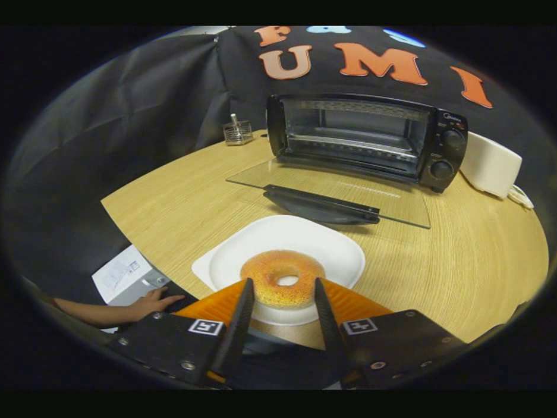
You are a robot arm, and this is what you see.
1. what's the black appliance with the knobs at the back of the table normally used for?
toasting or baking food
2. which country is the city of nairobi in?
kenya
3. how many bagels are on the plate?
just one
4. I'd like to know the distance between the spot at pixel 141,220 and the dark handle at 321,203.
~34.3 centimeters.
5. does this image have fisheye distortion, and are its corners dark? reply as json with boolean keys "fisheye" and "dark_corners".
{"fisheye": true, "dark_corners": true}
